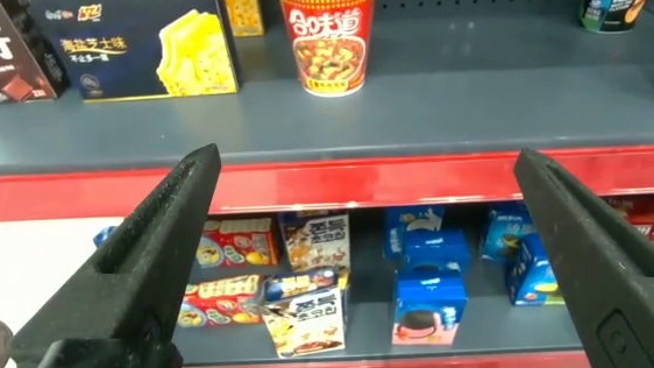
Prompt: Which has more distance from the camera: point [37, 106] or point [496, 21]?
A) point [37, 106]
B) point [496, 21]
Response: B

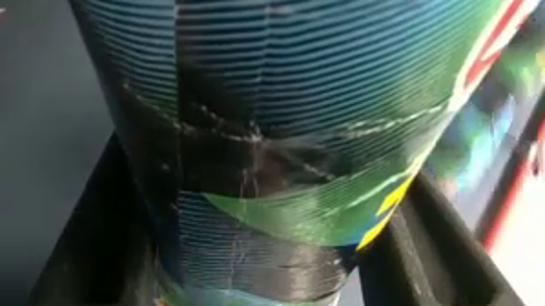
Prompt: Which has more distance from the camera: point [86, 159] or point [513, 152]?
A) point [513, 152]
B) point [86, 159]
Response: A

